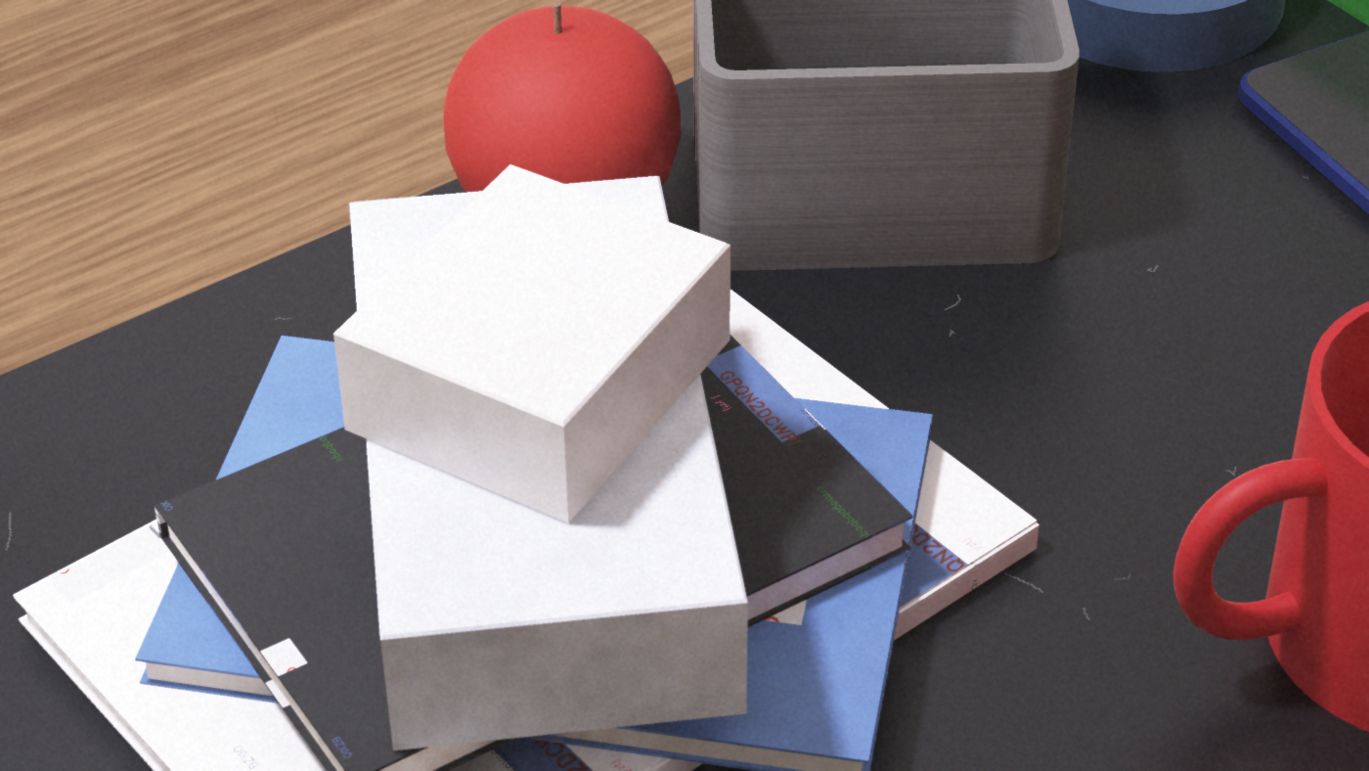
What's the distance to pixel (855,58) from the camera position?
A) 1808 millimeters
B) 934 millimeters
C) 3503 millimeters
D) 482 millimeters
B

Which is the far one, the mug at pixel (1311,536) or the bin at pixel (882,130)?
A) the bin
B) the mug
A

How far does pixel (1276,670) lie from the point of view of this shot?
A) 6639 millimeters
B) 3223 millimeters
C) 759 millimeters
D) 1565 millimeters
C

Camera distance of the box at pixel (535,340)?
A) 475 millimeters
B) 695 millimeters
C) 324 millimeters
B

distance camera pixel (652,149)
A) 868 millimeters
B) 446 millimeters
A

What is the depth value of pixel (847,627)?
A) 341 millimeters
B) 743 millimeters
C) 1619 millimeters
B

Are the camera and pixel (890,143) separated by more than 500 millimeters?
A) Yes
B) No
A

